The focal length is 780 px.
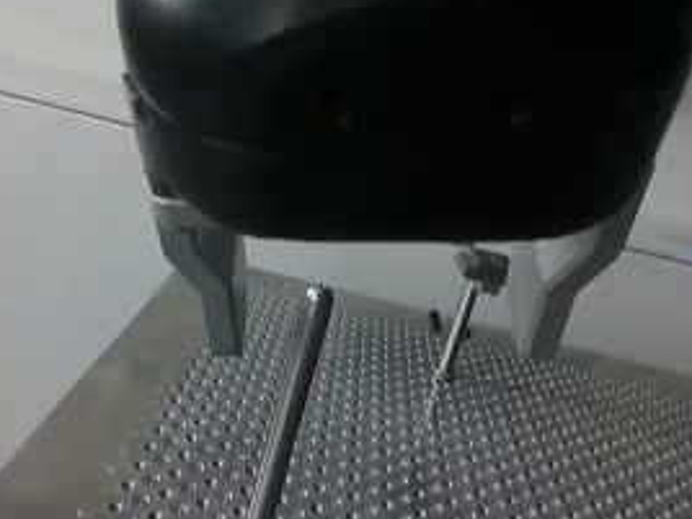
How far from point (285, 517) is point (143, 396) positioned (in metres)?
0.136

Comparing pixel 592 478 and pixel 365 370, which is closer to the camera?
pixel 592 478

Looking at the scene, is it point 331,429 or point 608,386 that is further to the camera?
point 608,386

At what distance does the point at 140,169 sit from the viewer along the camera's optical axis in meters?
1.214

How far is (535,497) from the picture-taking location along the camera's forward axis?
49.8cm

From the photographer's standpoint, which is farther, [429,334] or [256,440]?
[429,334]

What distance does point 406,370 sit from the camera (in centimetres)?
63.7

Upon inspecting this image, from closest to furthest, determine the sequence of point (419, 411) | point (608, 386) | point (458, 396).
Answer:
point (419, 411)
point (458, 396)
point (608, 386)

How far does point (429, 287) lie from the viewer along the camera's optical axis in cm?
125.5

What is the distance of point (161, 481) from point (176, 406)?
8.3 centimetres

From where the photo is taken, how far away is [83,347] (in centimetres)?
132.1

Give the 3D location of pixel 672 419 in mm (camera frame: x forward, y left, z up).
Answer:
(683, -282, -139)

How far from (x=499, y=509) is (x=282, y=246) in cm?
81.4

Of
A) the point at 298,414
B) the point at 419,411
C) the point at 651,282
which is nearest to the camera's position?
the point at 298,414

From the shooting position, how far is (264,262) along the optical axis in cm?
125.3

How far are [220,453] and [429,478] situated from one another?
0.132 m

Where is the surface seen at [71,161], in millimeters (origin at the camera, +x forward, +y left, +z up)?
(1216, 426, 152)

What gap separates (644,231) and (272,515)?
3.794 ft

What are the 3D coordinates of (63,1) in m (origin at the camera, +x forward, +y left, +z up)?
(1.376, 0.490, 0.446)

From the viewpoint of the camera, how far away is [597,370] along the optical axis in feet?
2.463

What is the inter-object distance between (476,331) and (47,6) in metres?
1.022

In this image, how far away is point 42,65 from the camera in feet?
4.619

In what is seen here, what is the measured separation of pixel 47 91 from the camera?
1.217 meters
